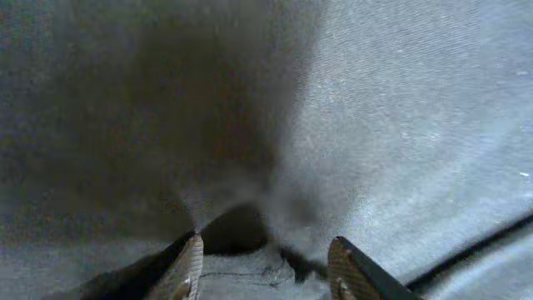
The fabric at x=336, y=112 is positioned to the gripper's right.
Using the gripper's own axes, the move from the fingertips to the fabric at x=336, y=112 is 0.024 m to the right, 0.043 m up and 0.018 m forward.
